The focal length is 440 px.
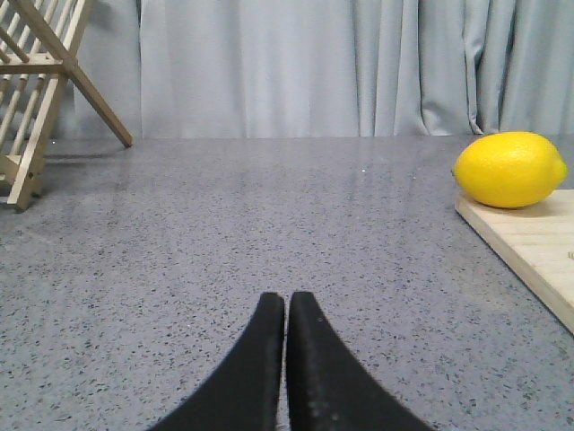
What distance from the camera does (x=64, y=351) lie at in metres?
0.257

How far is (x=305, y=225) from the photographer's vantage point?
1.361 feet

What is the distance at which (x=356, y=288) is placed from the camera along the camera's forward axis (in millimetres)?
312

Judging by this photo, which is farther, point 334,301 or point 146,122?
point 146,122

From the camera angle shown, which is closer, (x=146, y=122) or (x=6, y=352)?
(x=6, y=352)

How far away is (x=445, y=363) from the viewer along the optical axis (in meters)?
0.241

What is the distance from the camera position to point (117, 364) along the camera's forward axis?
246 mm

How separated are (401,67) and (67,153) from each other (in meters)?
0.540

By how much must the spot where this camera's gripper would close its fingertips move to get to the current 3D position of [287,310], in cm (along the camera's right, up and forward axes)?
(0.0, -1.9, 8.7)

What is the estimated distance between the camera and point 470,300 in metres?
0.296

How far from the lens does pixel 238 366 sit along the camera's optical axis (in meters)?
0.079

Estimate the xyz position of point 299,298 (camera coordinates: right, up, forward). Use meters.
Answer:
(0.003, -0.024, 0.107)

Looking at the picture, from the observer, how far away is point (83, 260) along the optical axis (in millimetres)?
360

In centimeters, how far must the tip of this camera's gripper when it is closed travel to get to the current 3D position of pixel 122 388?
15.5

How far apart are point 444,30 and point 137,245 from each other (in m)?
0.566

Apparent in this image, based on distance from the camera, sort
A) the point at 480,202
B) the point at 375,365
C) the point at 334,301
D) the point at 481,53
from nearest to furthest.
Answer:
the point at 375,365, the point at 334,301, the point at 480,202, the point at 481,53

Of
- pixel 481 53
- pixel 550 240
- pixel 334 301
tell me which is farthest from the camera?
pixel 481 53

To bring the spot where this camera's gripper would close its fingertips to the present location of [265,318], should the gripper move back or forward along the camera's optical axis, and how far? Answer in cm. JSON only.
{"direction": "back", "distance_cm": 1.9}

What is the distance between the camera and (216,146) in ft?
2.339

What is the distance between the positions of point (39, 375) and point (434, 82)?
68.0cm

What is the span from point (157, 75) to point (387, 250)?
0.531 metres

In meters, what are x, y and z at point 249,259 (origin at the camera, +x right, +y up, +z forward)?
(-0.030, -0.050, 0.355)

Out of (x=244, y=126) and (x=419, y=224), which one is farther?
(x=244, y=126)

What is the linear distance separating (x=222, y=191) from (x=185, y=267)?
0.176 meters

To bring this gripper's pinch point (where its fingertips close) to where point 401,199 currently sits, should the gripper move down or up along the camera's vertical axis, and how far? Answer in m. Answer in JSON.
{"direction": "up", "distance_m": 0.030}

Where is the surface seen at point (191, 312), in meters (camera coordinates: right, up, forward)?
(-0.063, -0.075, 0.289)

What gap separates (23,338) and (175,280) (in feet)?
0.325
